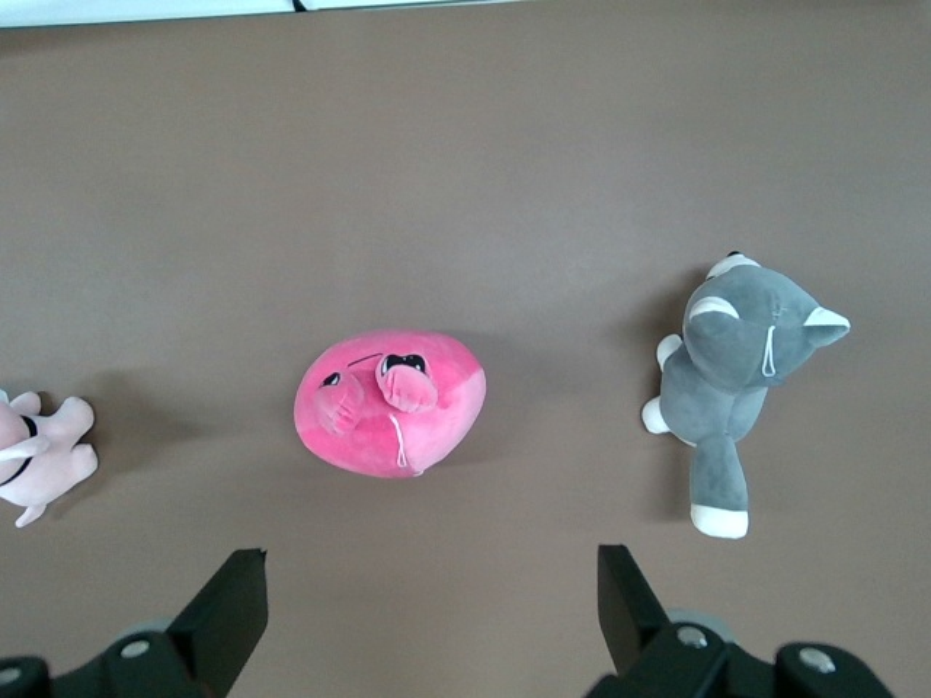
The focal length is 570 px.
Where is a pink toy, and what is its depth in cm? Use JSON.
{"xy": [389, 399], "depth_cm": 46.7}
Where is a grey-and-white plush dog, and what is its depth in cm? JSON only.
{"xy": [751, 327], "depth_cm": 48.5}
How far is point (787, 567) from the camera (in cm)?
64.9
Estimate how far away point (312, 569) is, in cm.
65.2
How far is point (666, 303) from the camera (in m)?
0.63
